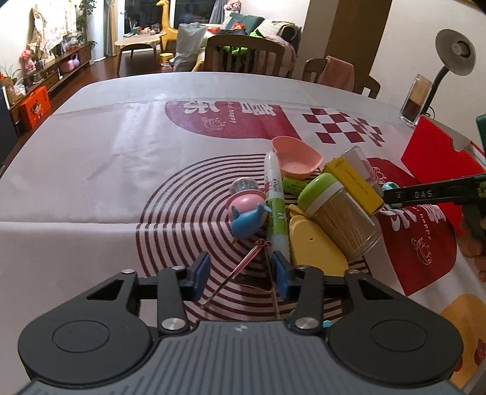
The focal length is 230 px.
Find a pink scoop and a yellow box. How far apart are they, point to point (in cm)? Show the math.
Pink scoop: pixel (299, 159), depth ≈ 28.8 cm
Yellow box: pixel (340, 167), depth ≈ 22.0 cm
Offset across the image ≈ 3.3 cm
Depth offset = 28.8 - 22.0 = 6.8 cm
Straight-line distance = sqrt(offset across the image^2 + depth offset^2) = sqrt(3.3^2 + 6.8^2) = 7.6 cm
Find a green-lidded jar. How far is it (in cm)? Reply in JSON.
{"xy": [324, 200], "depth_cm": 18.9}
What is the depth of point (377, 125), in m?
0.459
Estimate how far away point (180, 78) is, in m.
0.471
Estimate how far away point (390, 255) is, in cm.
21.0
